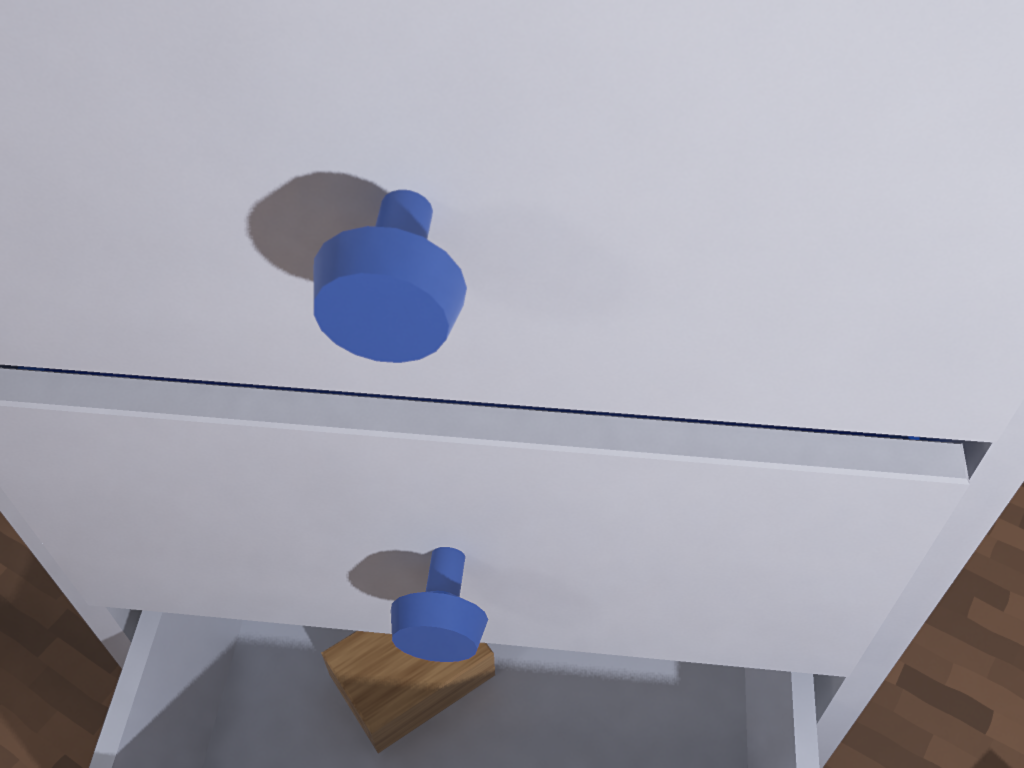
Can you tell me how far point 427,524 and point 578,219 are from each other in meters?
0.13

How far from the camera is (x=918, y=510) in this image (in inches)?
10.54

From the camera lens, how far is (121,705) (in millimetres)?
390

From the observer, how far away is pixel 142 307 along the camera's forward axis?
0.23m

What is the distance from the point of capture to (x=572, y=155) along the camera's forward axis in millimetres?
188

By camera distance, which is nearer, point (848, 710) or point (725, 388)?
point (725, 388)

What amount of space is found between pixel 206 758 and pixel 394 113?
1.242ft

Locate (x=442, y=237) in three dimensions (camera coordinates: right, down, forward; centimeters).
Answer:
(-1.4, -2.9, 20.8)

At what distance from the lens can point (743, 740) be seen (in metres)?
0.48

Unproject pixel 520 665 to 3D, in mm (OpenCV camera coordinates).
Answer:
(4, 132, 500)

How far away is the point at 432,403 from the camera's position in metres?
0.27

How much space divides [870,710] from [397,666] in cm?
22.3

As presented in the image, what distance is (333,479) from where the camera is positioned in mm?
286

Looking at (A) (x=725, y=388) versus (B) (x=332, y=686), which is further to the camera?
(B) (x=332, y=686)

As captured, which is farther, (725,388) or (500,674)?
(500,674)

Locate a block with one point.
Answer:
[399, 683]

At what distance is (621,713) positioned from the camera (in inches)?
19.11

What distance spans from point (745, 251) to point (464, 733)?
0.34 meters
